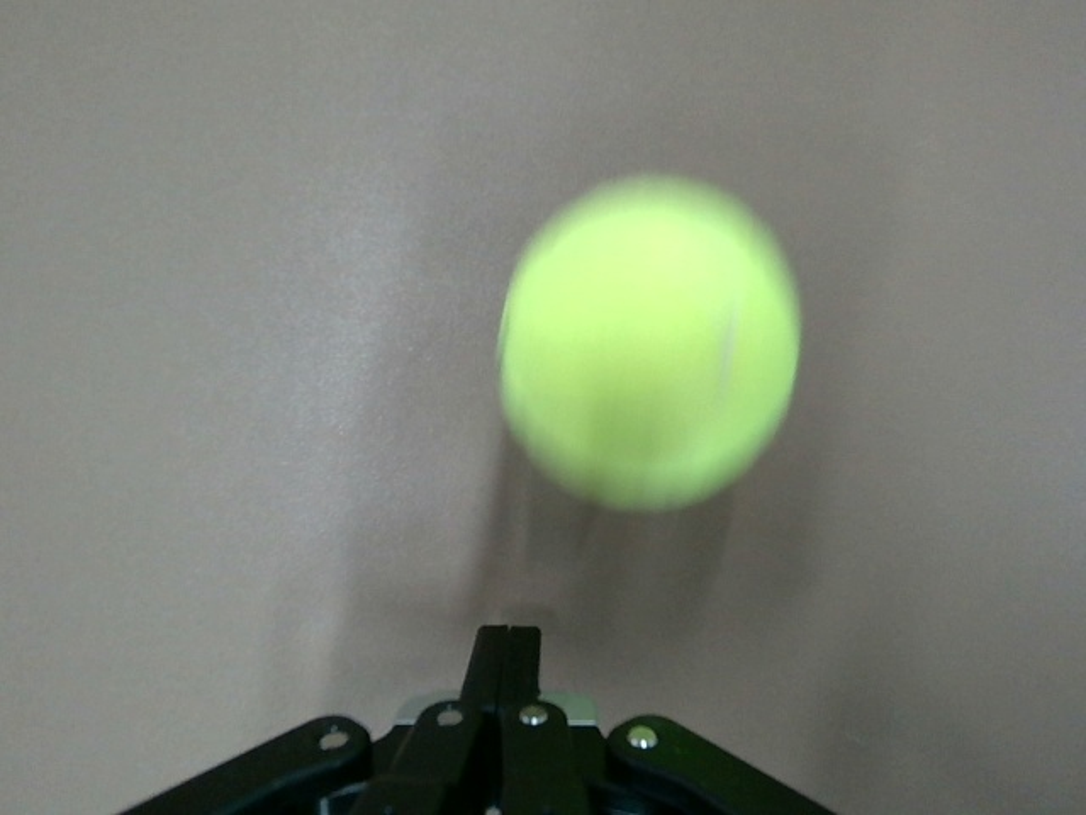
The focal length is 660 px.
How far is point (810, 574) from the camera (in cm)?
17.6
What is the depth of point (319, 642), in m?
0.168
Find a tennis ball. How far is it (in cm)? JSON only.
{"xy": [650, 338], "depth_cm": 13.7}
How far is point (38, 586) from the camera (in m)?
0.163
